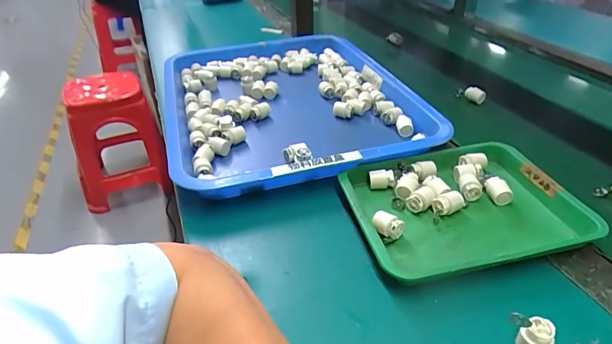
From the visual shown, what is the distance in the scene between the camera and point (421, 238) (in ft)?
1.248

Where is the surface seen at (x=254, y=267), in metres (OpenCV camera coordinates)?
(-0.048, 0.089, 0.364)

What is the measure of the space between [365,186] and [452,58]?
0.835 metres

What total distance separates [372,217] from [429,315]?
102 mm

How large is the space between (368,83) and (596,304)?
42.7cm

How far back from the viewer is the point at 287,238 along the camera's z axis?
39.2cm

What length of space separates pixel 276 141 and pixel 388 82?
0.620ft

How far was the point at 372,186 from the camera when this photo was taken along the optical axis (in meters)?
0.440

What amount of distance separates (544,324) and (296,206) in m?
0.244

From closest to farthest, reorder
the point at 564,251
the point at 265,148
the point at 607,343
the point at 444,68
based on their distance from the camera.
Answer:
the point at 607,343 < the point at 564,251 < the point at 265,148 < the point at 444,68

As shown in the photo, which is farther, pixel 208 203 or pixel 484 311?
pixel 208 203

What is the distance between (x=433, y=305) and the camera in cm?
32.5

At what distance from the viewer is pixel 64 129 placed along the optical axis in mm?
2160

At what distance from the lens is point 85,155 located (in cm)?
150.1

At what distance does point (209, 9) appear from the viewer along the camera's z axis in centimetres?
129.6

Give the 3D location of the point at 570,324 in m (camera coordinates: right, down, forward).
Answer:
(0.205, 0.119, 0.305)

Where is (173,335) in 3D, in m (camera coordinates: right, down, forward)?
(-0.080, 0.098, 0.236)

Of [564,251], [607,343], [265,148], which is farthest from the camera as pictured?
[265,148]

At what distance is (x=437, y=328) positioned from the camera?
308 mm

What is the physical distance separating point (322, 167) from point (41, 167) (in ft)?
6.361

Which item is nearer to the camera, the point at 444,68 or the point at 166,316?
the point at 166,316

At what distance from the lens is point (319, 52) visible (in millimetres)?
763
